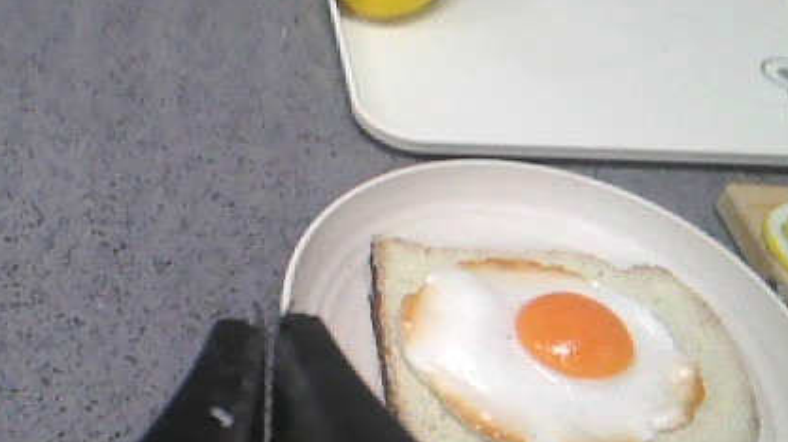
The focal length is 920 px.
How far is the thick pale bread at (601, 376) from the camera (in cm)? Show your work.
Actual span ≈ 13.5 cm
Edges: (381, 360), (750, 388)
Apparent span = √((750 − 381)² + (388 − 360)²) = 370 px
Depth = focal length × actual span ÷ apparent span = 920 × 13.5 ÷ 370 = 33.6 cm
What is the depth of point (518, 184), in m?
0.411
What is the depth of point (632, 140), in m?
0.479
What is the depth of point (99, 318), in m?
0.355
